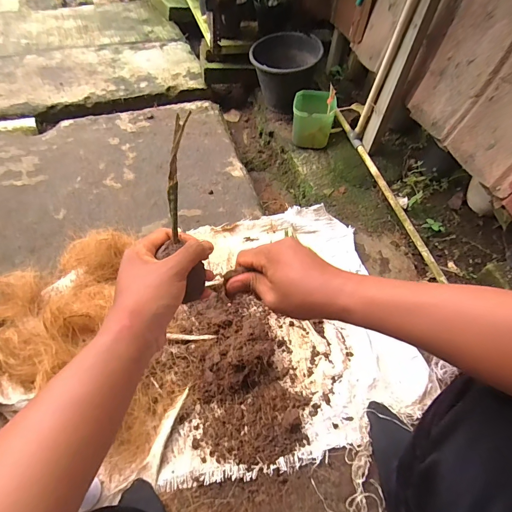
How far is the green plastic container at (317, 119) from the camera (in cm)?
127.8
